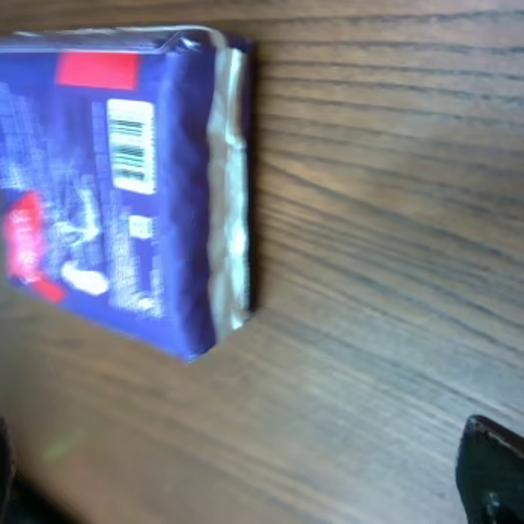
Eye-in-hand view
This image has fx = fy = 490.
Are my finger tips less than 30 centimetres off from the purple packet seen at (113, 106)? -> Yes
